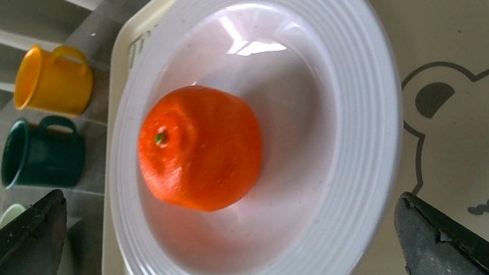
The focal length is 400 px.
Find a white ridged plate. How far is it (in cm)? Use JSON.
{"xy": [274, 30], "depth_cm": 24.4}
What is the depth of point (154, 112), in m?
0.231
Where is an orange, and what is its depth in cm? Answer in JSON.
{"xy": [199, 138], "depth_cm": 20.8}
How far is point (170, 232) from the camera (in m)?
0.263
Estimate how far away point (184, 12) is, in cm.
29.7
